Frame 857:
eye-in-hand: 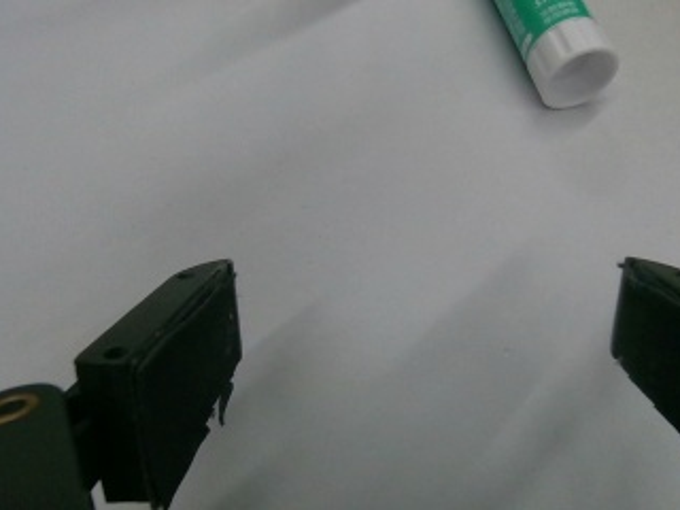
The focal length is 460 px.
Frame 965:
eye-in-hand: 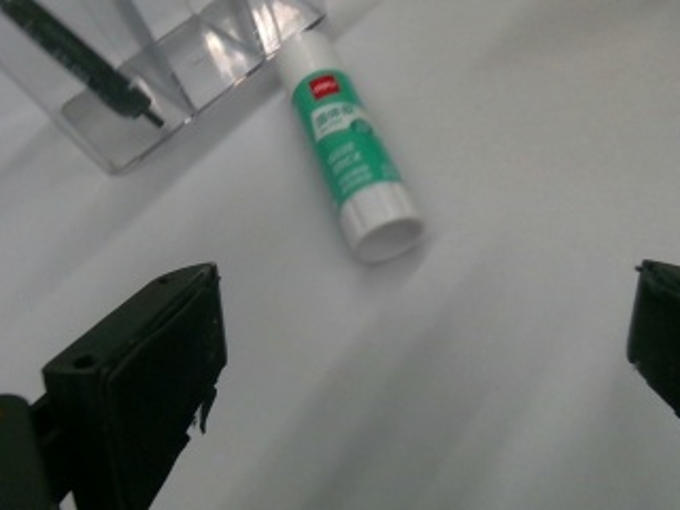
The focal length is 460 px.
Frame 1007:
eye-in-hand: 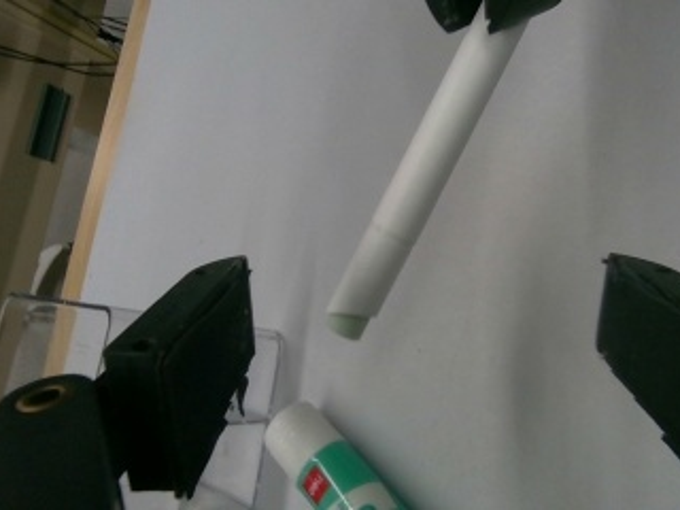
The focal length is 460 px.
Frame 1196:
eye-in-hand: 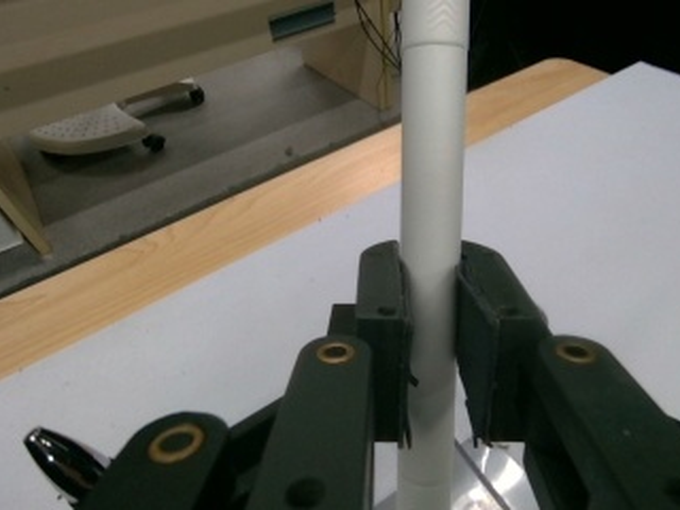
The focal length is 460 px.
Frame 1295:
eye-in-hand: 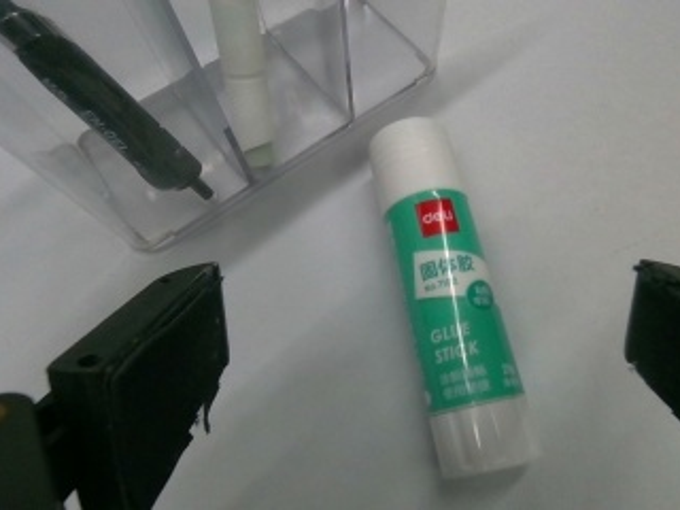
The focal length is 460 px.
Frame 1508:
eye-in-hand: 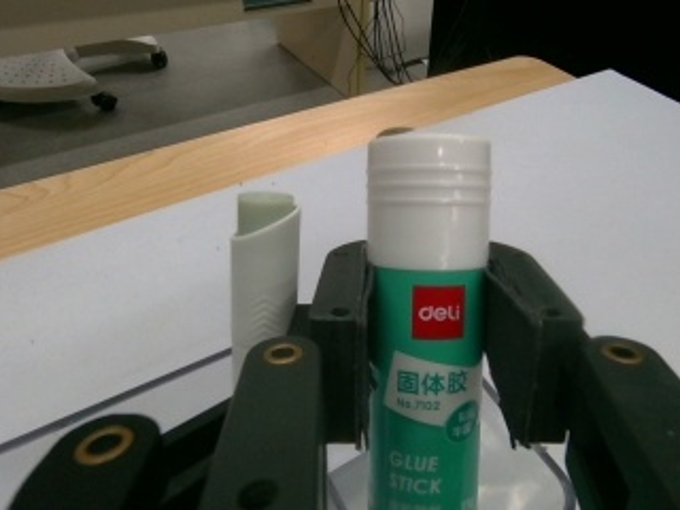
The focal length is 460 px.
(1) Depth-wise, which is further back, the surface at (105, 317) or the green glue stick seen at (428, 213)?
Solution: the surface at (105, 317)
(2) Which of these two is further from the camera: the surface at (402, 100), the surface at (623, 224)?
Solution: the surface at (402, 100)
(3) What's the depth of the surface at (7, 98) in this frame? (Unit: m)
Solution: approx. 1.474 m
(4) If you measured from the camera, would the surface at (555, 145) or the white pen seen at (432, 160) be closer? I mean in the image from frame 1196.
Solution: the white pen seen at (432, 160)
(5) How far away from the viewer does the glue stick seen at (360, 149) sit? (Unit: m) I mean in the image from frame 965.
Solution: approx. 0.153 m
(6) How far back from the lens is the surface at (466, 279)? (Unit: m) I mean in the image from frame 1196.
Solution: approx. 0.090 m
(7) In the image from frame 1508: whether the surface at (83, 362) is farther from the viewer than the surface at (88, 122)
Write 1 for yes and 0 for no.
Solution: 0
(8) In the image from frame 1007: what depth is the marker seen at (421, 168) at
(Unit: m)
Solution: approx. 0.113 m
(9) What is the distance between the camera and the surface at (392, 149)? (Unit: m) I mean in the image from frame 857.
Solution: approx. 0.149 m
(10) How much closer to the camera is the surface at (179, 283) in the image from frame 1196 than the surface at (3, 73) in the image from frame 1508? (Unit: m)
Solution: 1.143 m
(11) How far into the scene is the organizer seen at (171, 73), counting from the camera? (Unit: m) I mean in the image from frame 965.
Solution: approx. 0.213 m
